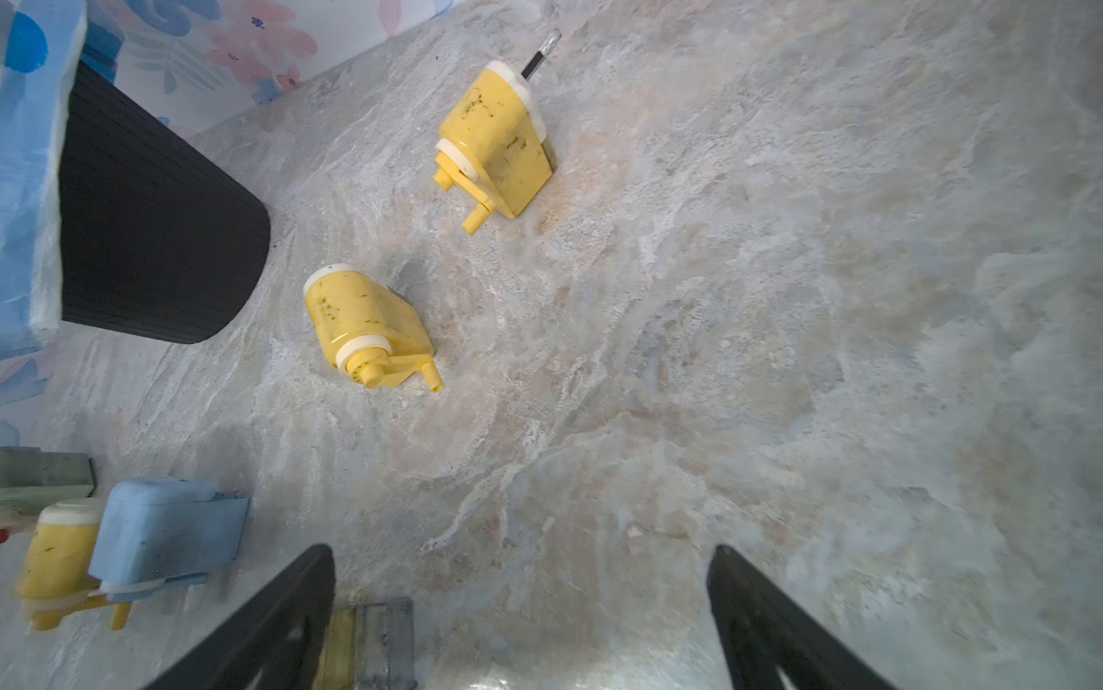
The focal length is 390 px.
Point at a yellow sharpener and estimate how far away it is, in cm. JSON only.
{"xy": [492, 156], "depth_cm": 27.1}
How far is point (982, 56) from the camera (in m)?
0.24
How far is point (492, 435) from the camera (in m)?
0.28
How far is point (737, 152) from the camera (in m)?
0.28
